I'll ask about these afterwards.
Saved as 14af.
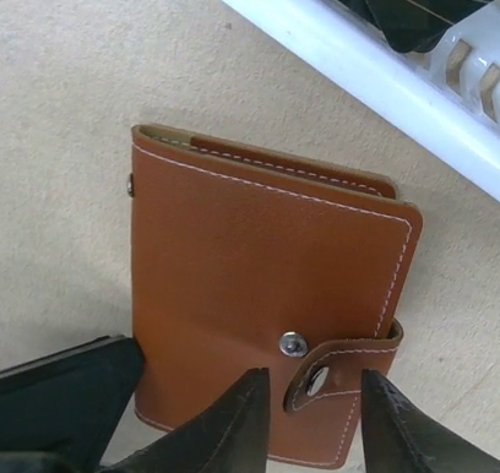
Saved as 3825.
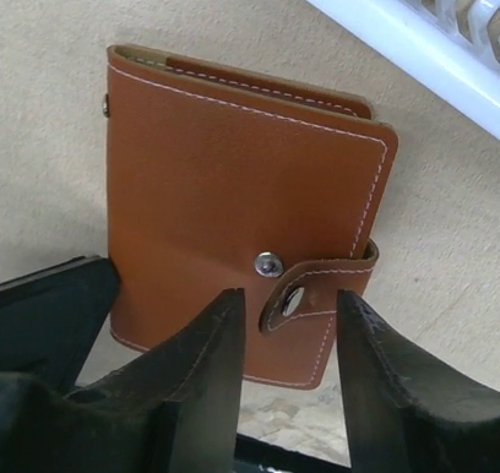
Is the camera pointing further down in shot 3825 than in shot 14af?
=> Yes.
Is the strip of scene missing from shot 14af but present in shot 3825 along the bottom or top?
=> Bottom.
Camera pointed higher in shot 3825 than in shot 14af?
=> No.
